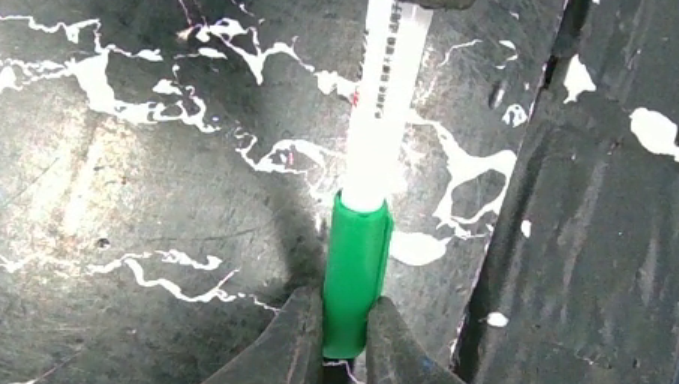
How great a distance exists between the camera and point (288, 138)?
165 mm

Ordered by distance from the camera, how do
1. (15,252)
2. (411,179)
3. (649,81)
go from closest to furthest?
(15,252)
(411,179)
(649,81)

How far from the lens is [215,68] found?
0.16 metres

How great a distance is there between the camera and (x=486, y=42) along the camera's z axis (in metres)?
0.18

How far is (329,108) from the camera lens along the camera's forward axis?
168 mm

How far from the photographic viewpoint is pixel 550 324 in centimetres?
17.7

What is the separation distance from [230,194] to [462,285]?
65mm

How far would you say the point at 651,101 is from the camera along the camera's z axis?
0.19m

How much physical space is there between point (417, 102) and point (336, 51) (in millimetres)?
25

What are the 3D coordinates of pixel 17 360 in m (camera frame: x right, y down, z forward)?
(-0.073, 0.038, 0.146)

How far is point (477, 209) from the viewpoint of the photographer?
0.17 metres

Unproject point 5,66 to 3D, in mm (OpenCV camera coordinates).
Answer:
(-77, -29, 152)

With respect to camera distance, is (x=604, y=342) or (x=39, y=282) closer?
(x=39, y=282)

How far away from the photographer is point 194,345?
0.507ft

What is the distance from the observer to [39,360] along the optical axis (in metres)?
0.15

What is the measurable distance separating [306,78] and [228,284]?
0.182ft

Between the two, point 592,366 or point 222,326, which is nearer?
point 222,326

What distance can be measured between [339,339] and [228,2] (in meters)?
0.09

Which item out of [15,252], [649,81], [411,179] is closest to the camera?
[15,252]

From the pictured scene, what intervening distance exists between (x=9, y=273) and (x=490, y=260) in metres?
0.12

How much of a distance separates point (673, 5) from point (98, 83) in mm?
166

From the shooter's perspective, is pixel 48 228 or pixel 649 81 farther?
pixel 649 81

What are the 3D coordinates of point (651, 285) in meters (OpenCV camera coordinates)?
(0.091, 0.027, 0.185)
